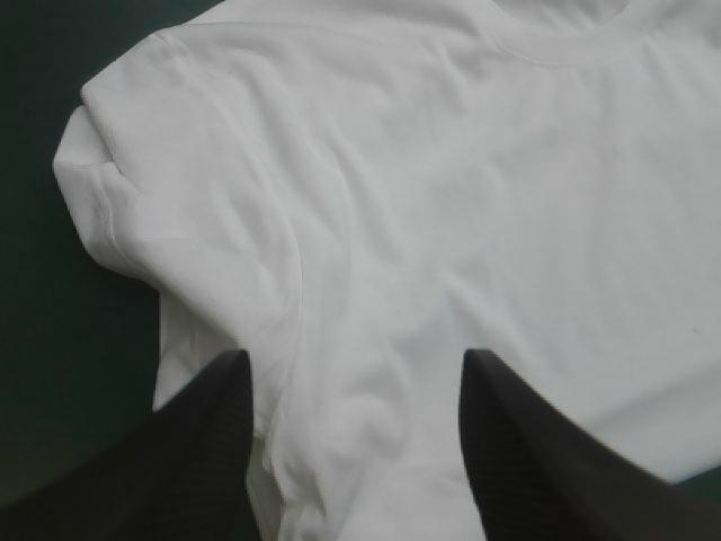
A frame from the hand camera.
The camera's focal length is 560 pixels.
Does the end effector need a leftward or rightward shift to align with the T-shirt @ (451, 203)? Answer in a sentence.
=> To bring the tool in line with the T-shirt @ (451, 203), nudge it right.
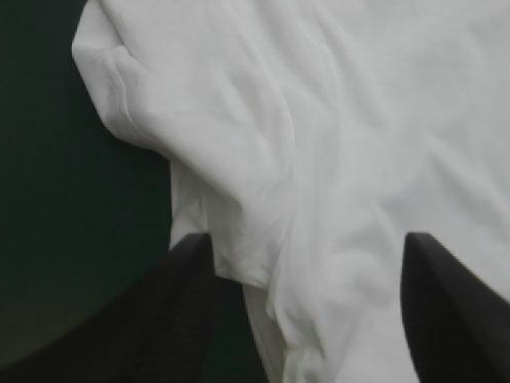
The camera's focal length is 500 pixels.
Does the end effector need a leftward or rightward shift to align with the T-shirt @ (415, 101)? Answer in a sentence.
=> To bring the tool in line with the T-shirt @ (415, 101), nudge it right.
